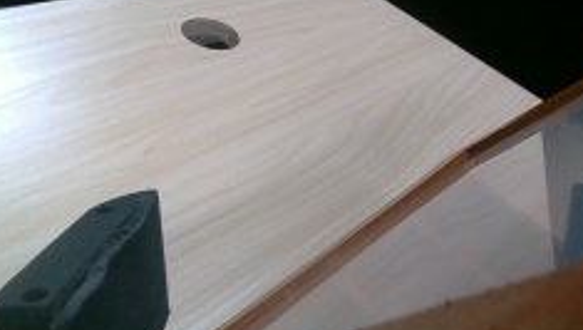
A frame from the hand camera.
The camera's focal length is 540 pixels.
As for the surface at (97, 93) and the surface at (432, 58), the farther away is the surface at (432, 58).
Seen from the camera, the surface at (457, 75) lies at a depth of 534 mm.
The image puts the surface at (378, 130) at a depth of 426 mm.
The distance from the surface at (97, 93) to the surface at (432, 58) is 335 mm.
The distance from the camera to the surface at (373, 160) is 397 mm.
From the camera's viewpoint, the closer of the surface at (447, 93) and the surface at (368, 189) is the surface at (368, 189).
